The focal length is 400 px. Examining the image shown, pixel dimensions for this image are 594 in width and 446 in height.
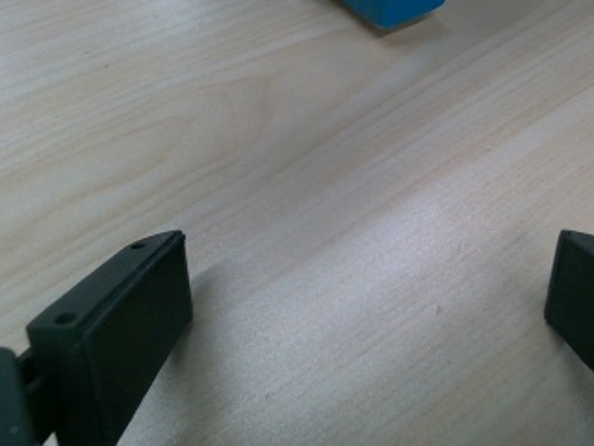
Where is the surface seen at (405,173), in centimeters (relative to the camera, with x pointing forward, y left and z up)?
(12.0, -3.3, 1.5)

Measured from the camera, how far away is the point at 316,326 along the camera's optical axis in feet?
0.331

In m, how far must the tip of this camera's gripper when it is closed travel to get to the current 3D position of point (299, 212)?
0.020

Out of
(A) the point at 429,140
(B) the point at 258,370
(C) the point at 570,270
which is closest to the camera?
(C) the point at 570,270

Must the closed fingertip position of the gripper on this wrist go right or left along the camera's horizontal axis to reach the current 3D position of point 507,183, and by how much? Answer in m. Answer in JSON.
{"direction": "right", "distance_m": 0.045}

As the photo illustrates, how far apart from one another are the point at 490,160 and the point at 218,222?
0.277ft

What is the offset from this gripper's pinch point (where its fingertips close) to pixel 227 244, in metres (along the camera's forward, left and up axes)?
(0.000, 0.037, 0.002)

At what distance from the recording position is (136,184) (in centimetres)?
12.4

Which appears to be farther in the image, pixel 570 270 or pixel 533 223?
pixel 533 223

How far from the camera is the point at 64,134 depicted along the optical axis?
0.441 feet

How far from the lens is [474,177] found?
0.118m

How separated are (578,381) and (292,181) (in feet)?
0.295

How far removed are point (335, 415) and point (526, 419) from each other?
0.144ft

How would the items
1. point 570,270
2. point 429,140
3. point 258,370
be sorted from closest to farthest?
1. point 570,270
2. point 258,370
3. point 429,140

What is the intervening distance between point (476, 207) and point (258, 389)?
7.7 centimetres

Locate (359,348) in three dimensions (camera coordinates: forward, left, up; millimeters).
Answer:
(98, -15, -31)

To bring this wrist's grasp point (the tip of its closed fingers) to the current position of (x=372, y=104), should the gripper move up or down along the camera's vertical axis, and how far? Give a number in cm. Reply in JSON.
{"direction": "up", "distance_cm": 4.7}

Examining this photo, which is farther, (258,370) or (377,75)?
(377,75)

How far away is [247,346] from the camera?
0.327 ft

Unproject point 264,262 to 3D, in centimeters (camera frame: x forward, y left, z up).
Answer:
(11.0, 0.9, -1.1)

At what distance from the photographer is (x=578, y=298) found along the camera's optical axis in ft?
0.244

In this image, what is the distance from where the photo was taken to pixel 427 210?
11.4cm

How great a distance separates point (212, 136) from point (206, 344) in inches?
2.56

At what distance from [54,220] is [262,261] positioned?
0.062 meters

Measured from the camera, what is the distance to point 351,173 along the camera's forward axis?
12.1 centimetres

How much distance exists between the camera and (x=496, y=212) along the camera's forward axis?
11.2cm

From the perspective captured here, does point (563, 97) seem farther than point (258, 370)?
Yes
